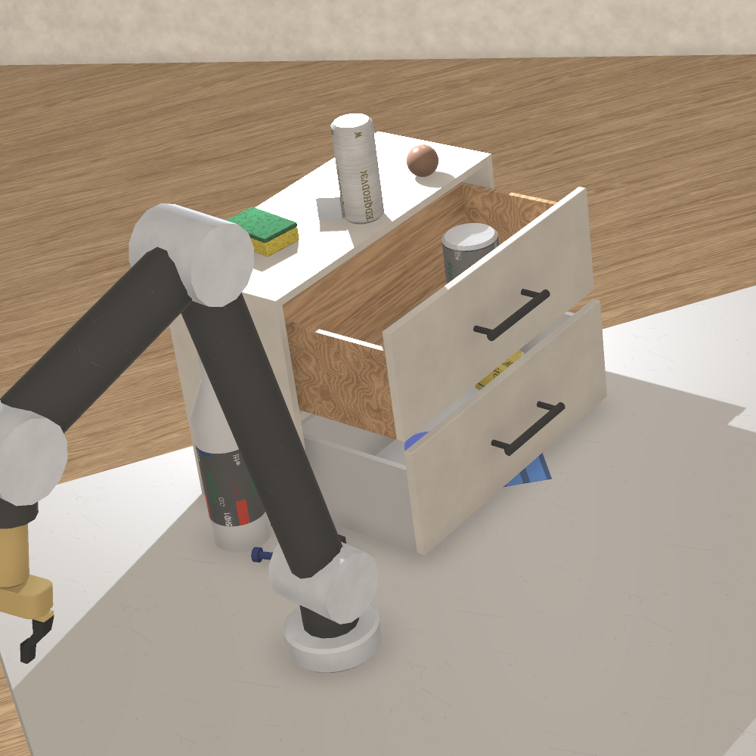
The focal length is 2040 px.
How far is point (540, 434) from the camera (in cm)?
269.0
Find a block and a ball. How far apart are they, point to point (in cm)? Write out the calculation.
Block: at (329, 203), depth ≈ 262.5 cm
Ball: at (422, 160), depth ≈ 268.8 cm
Offset across the image ≈ 13.6 cm
Depth offset = 268.8 − 262.5 = 6.3 cm
Total distance = √(offset across the image² + depth offset²) = √(13.6² + 6.3²) = 15.0 cm
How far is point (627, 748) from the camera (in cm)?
220.3
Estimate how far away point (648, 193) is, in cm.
502.8
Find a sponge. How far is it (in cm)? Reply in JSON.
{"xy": [267, 230], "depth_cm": 257.1}
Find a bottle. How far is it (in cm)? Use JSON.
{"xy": [225, 476], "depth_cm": 255.3}
